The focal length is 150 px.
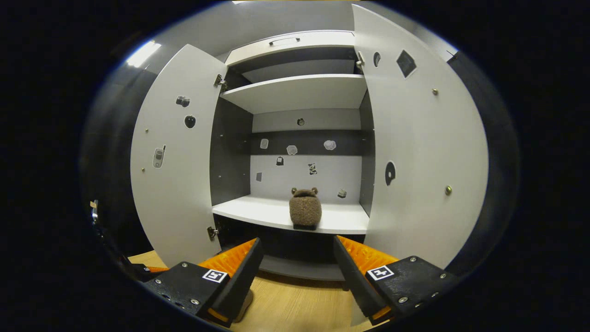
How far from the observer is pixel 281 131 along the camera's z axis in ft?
2.163

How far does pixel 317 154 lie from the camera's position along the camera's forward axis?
621mm

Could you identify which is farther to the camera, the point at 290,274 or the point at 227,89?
the point at 227,89

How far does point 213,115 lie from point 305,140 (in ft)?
1.305

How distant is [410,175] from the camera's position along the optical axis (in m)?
0.134

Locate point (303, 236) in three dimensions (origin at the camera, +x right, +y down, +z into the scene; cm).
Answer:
(3.7, 33.8, 59.1)

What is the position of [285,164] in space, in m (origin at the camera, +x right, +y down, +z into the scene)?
(-0.048, -0.025, 0.658)

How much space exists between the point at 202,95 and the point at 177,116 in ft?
0.414

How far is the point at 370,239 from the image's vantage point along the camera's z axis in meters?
0.247

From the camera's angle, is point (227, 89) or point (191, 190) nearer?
point (191, 190)

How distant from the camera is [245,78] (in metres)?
0.530

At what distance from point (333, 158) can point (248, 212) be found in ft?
1.357

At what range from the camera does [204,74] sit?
12.04 inches

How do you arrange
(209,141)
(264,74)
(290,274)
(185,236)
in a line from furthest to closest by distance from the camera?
(264,74) > (209,141) > (290,274) > (185,236)

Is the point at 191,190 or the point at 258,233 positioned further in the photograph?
the point at 258,233

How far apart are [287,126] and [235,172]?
1.100 ft

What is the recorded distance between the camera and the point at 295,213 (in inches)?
12.18

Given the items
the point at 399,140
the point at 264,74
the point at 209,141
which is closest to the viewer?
the point at 399,140

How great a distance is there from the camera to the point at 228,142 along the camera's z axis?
1.729ft

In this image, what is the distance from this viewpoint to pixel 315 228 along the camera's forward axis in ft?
1.057

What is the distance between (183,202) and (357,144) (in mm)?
671

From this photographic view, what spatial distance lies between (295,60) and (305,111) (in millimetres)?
281

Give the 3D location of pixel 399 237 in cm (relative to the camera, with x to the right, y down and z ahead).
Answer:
(13.5, 10.0, 13.5)
